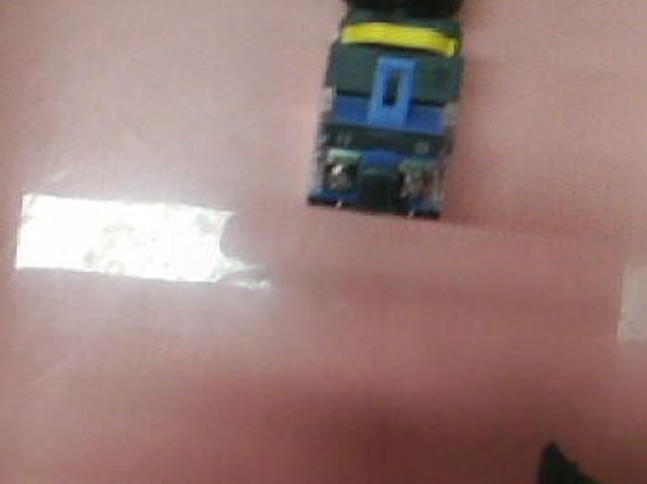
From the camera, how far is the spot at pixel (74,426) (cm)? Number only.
23.2
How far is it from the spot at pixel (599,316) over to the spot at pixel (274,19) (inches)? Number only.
4.4
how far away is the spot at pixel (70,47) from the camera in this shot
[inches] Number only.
9.3
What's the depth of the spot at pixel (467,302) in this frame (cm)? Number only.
24.0
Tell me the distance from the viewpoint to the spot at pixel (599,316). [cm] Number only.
24.2
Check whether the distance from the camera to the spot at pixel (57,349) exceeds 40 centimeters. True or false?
False
